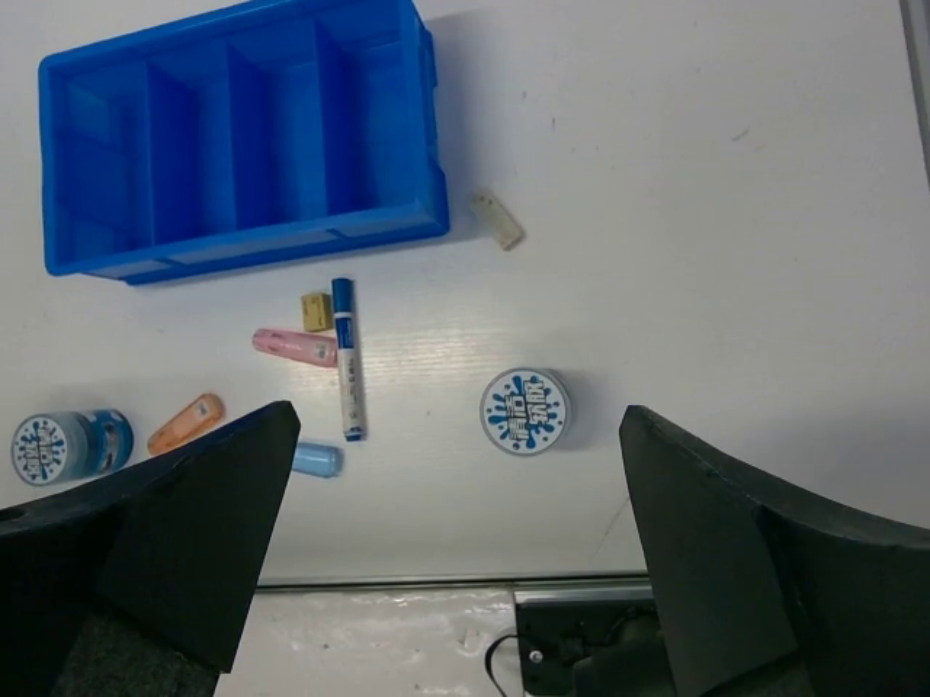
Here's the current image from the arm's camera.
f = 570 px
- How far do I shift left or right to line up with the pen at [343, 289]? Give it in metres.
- Maybe 0.114 m left.
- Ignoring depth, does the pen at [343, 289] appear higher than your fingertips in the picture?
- Yes.
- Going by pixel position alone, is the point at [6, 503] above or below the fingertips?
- The point at [6, 503] appears below the fingertips in the photo.
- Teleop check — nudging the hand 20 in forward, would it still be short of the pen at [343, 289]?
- no
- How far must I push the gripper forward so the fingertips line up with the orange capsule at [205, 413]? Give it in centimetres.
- 20.5 cm or so.
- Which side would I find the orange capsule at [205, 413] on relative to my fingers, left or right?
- Left, as far as I can tell.
